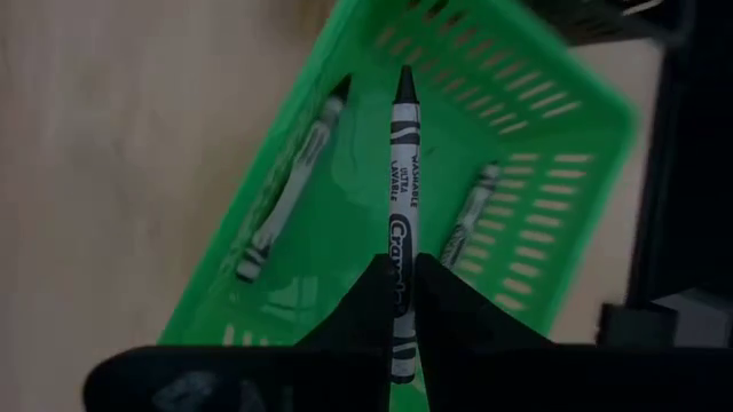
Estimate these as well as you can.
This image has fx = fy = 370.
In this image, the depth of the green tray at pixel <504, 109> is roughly 0.154 m.
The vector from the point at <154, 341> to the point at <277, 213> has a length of 0.067 m.
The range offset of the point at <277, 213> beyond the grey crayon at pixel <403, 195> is 0.042 m.
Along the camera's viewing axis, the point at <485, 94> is 0.151 m out.
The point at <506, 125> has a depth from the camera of 0.163 m.
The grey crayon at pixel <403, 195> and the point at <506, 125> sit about 0.088 m from each other.
